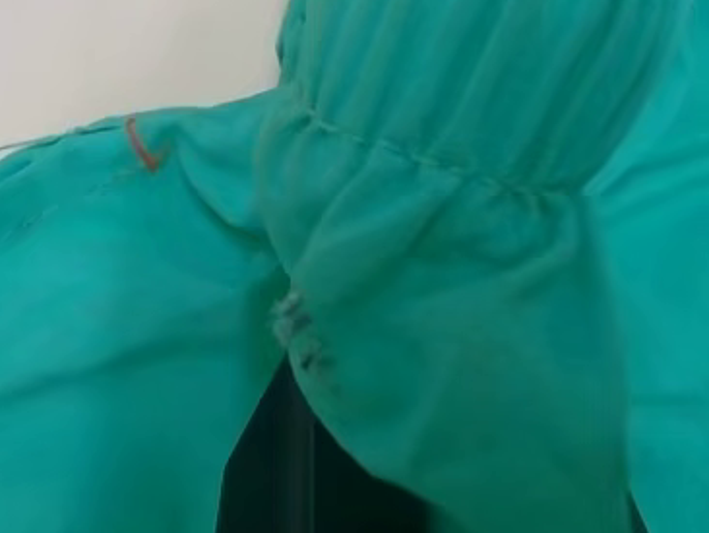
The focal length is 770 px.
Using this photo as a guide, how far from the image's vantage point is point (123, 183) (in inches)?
4.52

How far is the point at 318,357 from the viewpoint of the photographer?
0.204 ft

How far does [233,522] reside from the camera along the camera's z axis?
0.201ft

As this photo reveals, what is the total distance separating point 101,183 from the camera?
0.12m

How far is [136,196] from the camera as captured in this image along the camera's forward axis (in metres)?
0.11

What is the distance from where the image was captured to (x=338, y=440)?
6.3 centimetres
